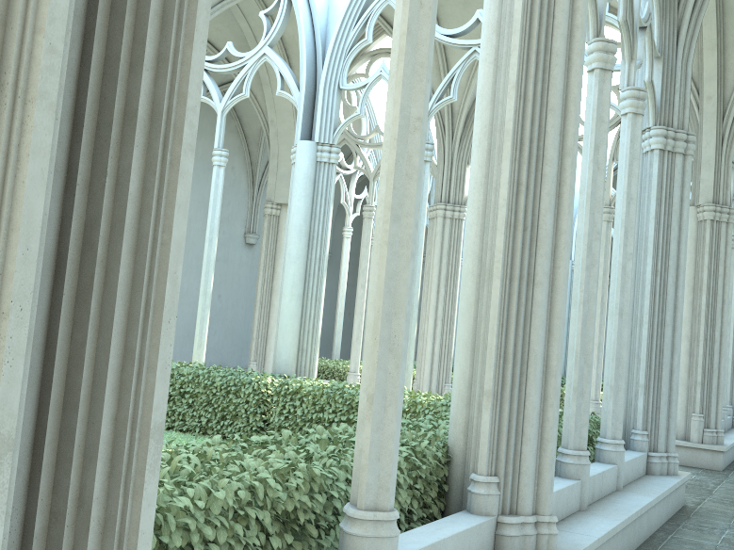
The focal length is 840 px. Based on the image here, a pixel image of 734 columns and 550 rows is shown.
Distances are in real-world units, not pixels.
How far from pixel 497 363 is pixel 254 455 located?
4.80ft

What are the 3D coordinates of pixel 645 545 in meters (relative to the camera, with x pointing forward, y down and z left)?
(6.99, 2.26, -2.33)

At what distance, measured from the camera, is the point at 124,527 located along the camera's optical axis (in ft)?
6.19

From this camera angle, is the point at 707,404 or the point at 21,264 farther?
the point at 707,404

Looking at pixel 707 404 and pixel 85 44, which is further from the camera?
pixel 707 404

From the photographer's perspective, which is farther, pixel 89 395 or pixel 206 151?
pixel 206 151

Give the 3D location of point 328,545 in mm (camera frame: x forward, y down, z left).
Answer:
(3844, 1241, 177)

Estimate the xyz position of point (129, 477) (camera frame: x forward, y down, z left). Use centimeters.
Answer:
(190, 46, 54)

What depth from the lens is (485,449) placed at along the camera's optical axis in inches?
188

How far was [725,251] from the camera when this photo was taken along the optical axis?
13117 mm

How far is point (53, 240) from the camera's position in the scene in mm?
1897

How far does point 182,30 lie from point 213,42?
52.2 ft

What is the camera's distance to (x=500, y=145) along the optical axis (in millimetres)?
4960

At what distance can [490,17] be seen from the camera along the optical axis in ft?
17.3

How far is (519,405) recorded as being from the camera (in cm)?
487

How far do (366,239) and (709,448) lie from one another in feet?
23.5

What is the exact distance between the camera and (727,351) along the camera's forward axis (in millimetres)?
15676

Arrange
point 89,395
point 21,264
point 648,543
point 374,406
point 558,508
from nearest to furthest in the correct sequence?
point 21,264, point 89,395, point 374,406, point 558,508, point 648,543

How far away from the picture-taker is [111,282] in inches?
75.3

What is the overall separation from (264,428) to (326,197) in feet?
10.5

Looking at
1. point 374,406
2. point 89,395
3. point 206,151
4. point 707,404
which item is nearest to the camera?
point 89,395

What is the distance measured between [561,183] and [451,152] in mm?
10586

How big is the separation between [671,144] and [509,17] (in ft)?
15.2
